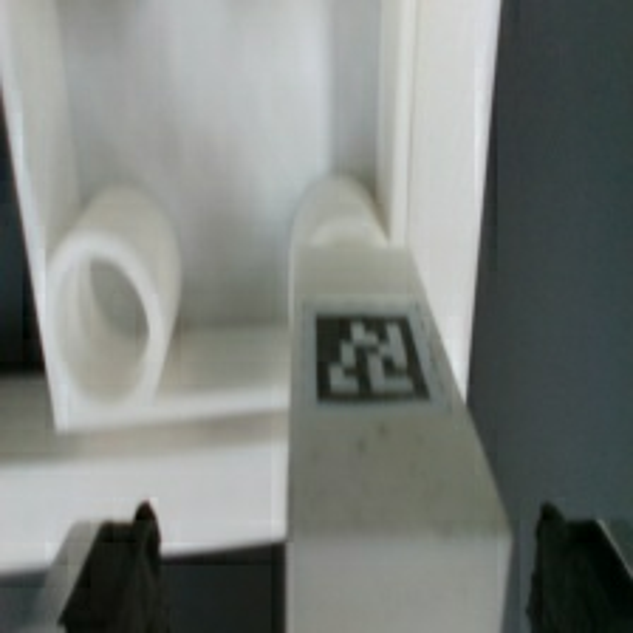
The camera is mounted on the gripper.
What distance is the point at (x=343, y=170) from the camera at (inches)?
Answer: 5.8
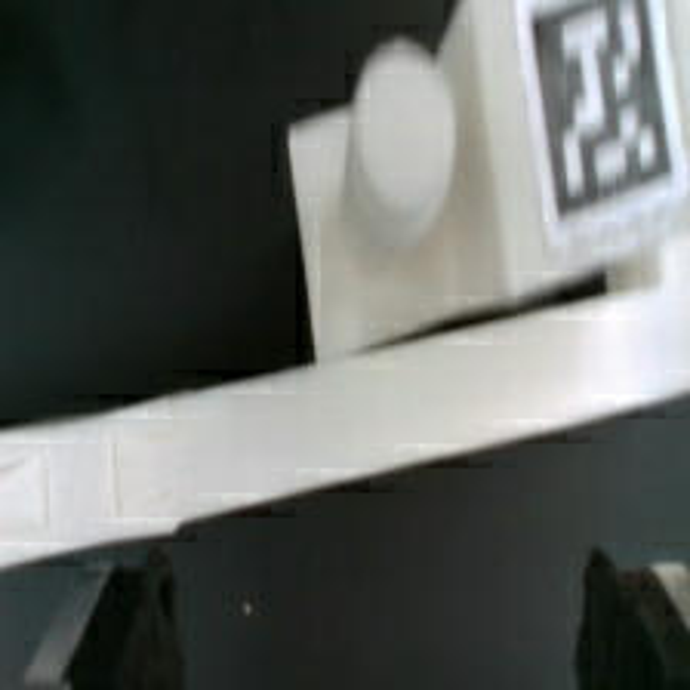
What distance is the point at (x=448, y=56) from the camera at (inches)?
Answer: 3.5
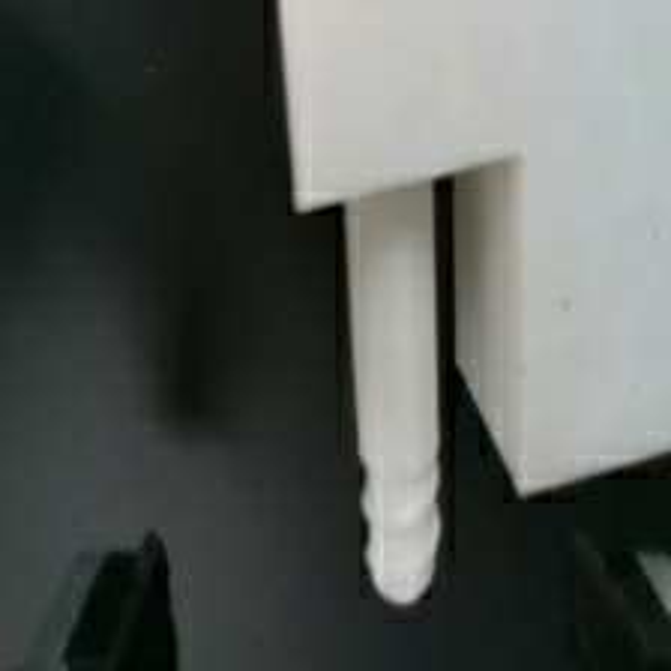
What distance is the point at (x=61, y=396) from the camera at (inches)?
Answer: 3.8
